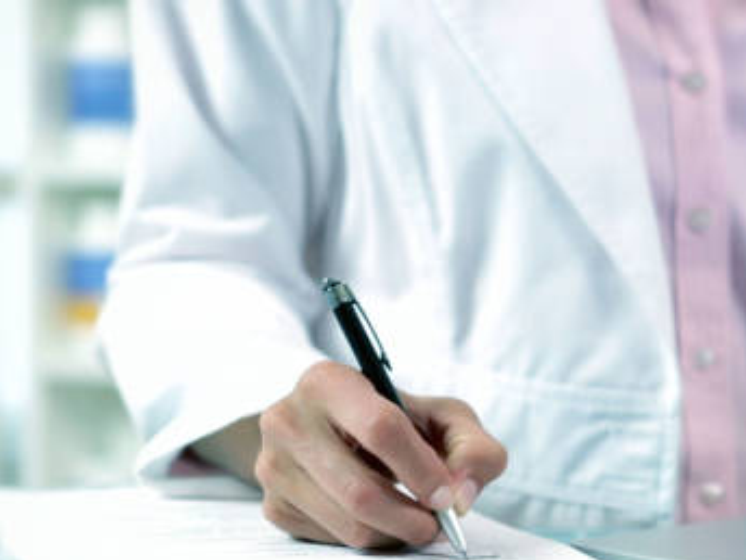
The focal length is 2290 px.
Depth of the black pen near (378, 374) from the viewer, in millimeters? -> 1031 mm
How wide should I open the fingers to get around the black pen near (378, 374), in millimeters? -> 11 mm
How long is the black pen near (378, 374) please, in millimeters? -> 140 mm
